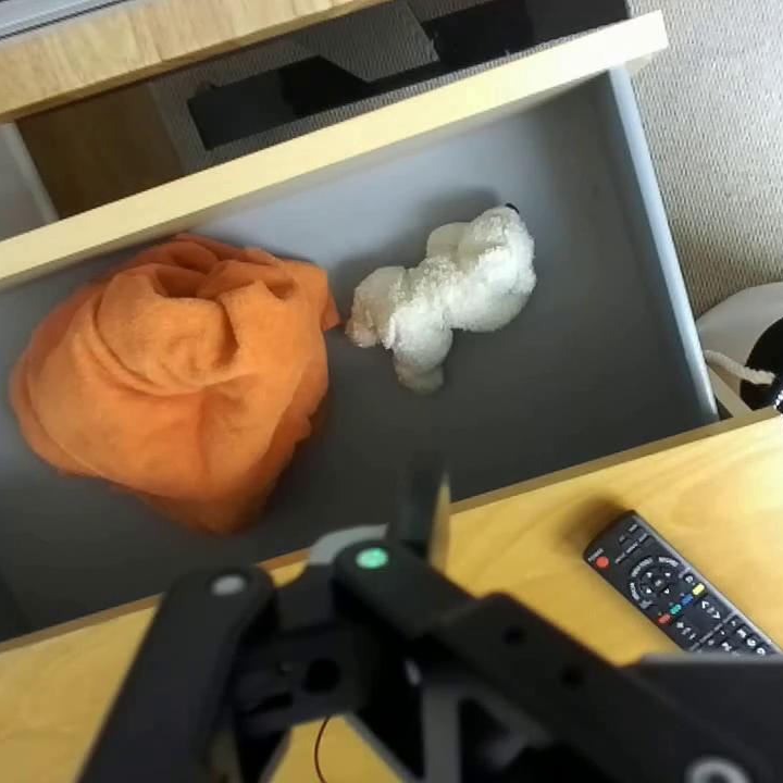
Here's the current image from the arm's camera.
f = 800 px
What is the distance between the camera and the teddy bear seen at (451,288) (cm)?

67.5 centimetres

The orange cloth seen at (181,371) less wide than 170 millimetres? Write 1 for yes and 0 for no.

0

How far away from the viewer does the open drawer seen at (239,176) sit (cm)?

56.0 centimetres

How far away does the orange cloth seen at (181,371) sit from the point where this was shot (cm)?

63.9 centimetres

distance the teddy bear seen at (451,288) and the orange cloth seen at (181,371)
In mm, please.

228 millimetres

